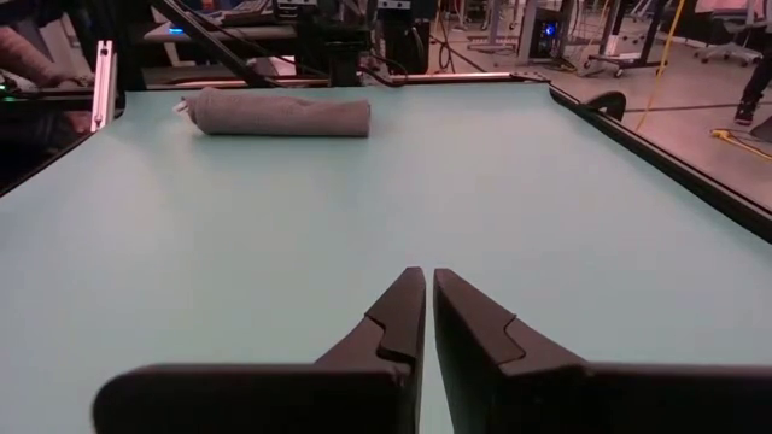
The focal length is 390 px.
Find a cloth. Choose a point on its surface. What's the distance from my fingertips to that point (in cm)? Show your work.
Where the fingertips would meet: pixel (425, 285), depth ≈ 10.9 cm
Cloth: pixel (226, 112), depth ≈ 55.9 cm
Ahead = object depth - fingertip depth = 55.9 - 10.9 = 45.0 cm
Right of the fingertips ≈ -24.3 cm
Down from the fingertips ≈ -17.1 cm
Distance = √(ahead² + right² + down²) = √(45.0² + (-24.3)² + (-17.1)²) = 53.9 cm
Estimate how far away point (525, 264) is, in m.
0.323
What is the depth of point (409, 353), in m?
0.061
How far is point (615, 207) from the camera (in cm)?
39.6
